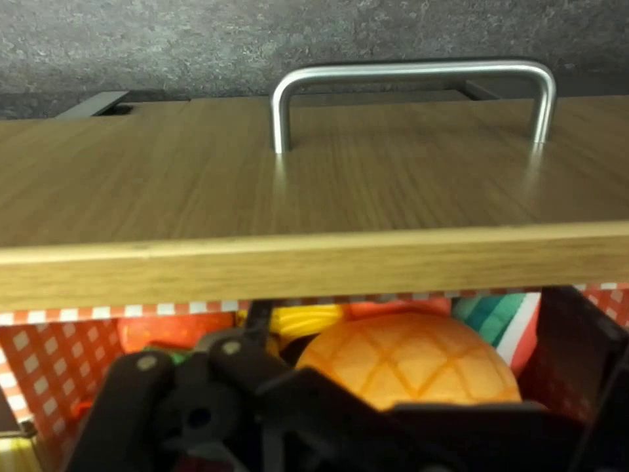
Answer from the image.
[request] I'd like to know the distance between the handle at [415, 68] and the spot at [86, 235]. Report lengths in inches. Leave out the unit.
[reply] 4.8
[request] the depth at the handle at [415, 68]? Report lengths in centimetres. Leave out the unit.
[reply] 17.1
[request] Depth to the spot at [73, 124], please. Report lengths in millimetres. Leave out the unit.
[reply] 233
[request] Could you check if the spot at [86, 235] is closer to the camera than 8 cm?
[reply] no
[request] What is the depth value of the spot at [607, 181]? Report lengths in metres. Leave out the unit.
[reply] 0.148
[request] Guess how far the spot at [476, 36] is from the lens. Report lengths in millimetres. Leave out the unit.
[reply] 883
